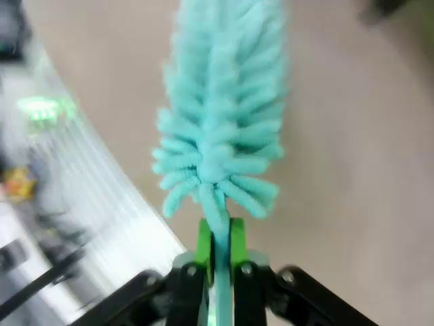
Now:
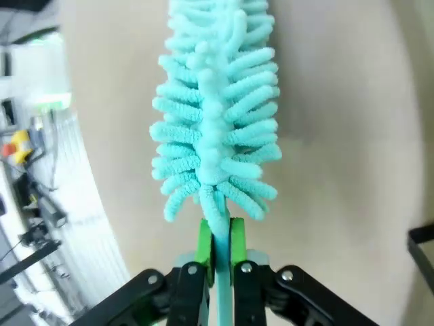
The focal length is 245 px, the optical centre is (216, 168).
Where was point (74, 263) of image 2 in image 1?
[111, 286]
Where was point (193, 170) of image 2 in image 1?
moved
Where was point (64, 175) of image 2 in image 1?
[74, 186]
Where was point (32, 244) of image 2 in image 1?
[61, 278]
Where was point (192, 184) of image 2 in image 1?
moved
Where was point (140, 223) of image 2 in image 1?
[150, 136]
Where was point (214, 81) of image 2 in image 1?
moved
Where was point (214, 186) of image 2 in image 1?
moved
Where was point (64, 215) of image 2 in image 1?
[84, 231]
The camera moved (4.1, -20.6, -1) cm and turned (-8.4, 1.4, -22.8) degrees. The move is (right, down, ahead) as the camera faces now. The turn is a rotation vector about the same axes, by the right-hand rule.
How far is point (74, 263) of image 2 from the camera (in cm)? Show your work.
Same point in image 1: (111, 286)
Lens distortion: too large to triangulate
Depth: about 67.0 cm
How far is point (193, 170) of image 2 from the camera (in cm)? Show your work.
Same point in image 1: it moved, so can't triangulate
Depth: about 12.5 cm
